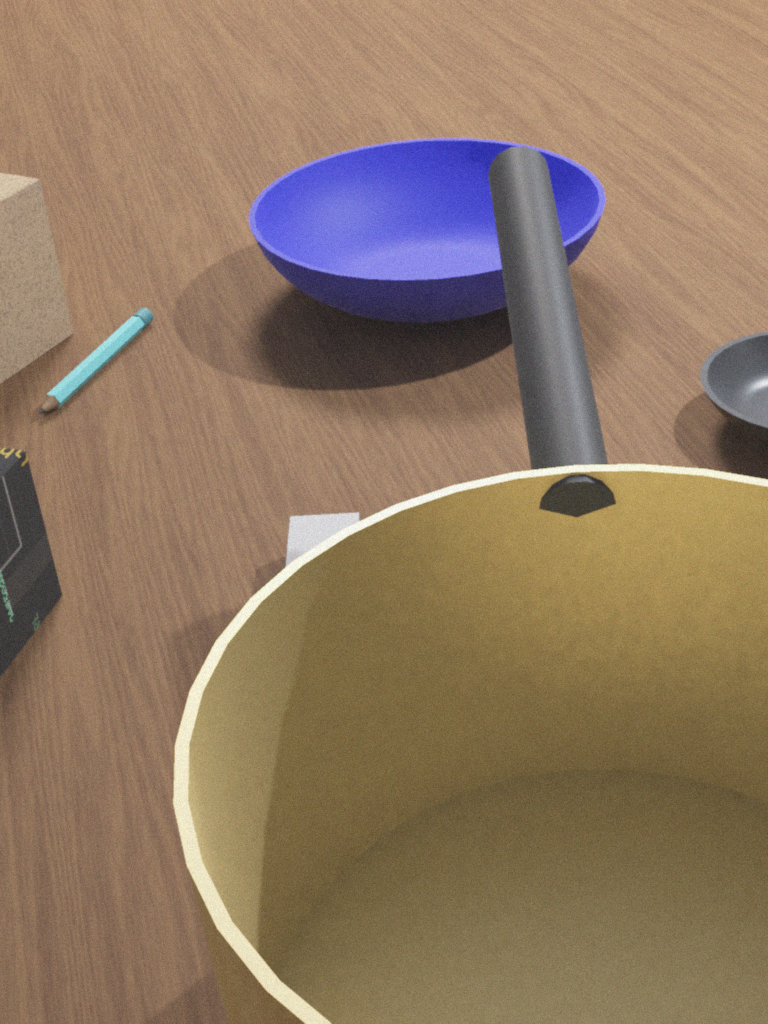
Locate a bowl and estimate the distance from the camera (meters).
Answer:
(407,227), 0.786 meters

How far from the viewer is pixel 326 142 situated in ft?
3.057

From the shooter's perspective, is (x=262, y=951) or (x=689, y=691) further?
(x=689, y=691)

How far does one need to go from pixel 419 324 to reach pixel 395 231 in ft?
0.325

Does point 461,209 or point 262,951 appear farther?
point 461,209

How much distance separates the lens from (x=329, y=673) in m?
0.379

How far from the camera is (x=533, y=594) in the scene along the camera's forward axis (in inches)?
15.88

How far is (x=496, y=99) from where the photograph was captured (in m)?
0.979

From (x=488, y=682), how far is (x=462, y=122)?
2.017 ft

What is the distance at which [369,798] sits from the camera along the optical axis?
413 mm

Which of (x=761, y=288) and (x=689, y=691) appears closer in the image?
(x=689, y=691)

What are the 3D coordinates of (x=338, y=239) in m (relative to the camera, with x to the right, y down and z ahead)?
(-0.025, -0.150, 0.772)

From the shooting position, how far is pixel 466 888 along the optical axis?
407 millimetres

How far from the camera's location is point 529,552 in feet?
1.296

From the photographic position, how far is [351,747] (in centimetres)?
39.8

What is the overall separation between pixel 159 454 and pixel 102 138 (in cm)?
42.7

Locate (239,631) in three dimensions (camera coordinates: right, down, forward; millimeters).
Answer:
(-35, 29, 337)

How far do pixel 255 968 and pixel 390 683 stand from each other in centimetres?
15.0
